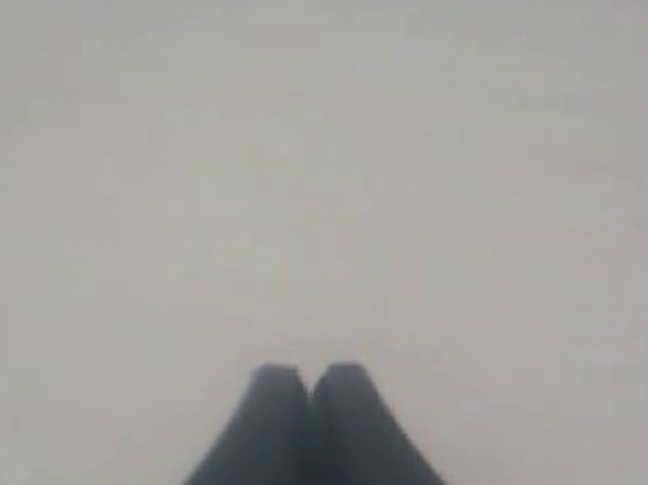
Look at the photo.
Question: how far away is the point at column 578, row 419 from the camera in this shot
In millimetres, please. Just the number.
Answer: 357

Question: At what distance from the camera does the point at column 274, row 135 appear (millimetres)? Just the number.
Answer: 503

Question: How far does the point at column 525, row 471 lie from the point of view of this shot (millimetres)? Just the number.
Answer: 340

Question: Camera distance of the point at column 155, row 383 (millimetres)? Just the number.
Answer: 371

